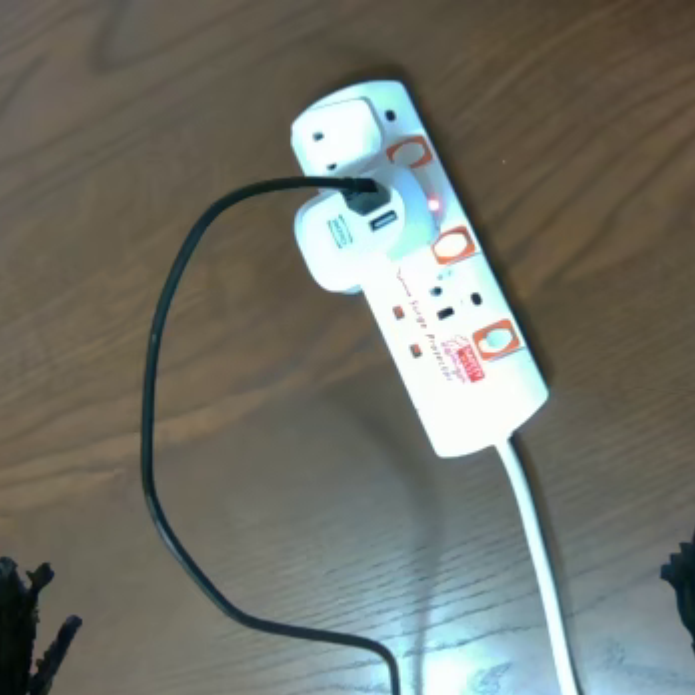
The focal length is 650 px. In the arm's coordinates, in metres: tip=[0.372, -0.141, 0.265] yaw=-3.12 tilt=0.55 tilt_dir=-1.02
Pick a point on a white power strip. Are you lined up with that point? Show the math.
White power strip: pixel (475, 397)
Where the gripper would land: (478, 443)
Error right in the image ≈ -0.001 m
Error up in the image ≈ 0.024 m
Image right, in the arm's axes = (cos(yaw), sin(yaw)) = (cos(-3.12), sin(-3.12)) = (-1.000, -0.022)
Image up, in the arm's axes = (-sin(yaw), cos(yaw)) = (0.022, -1.000)
Move = error right × image right + error up × image up = -0.001 × (-1.000, -0.022) + 0.024 × (0.022, -1.000) = (0.002, -0.024) m
New position = tip + move = (0.372, -0.141) + (0.002, -0.024) = (0.374, -0.165) m
Length of the move = √(0.002² + (-0.024)²) = 0.024 m
Lined up (within 0.02 m)? 0.024 ≥ 0.02, so no
